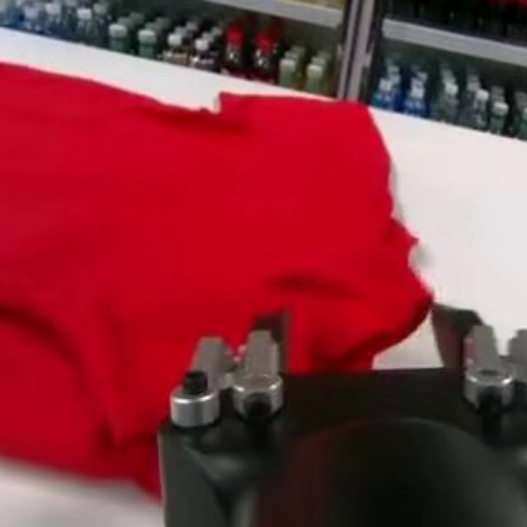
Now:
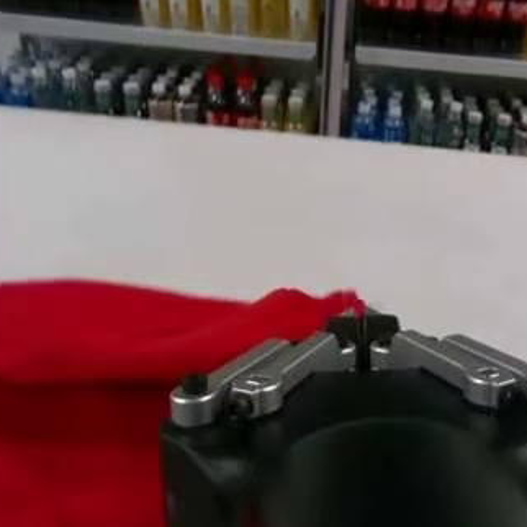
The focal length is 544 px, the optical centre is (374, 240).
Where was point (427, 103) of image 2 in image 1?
[452, 88]
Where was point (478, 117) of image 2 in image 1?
[504, 108]
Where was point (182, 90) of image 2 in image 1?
[199, 45]
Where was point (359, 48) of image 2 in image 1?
[387, 21]
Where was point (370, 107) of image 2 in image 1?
[392, 85]
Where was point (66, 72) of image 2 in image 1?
[82, 12]
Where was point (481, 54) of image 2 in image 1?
[515, 42]
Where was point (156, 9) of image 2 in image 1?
out of view
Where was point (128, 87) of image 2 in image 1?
[144, 35]
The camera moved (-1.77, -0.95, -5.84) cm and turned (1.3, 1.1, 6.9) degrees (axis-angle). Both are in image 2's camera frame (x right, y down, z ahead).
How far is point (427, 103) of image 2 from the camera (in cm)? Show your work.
Same point in image 1: (452, 88)
Lens distortion: small
Corrected for the turn = (452, 88) rotated by (-1.3, -1.1, -6.9) degrees = (423, 94)
Disparity in y = 94 − 103 = -9 px, too small to triangulate
Estimated depth ≈ 144.6 cm
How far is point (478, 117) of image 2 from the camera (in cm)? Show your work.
Same point in image 1: (504, 108)
Lens distortion: small
Corrected for the turn = (504, 108) rotated by (-1.3, -1.1, -6.9) degrees = (476, 108)
Disparity in y = 108 − 117 = -9 px, too small to triangulate
Estimated depth ≈ 145.6 cm
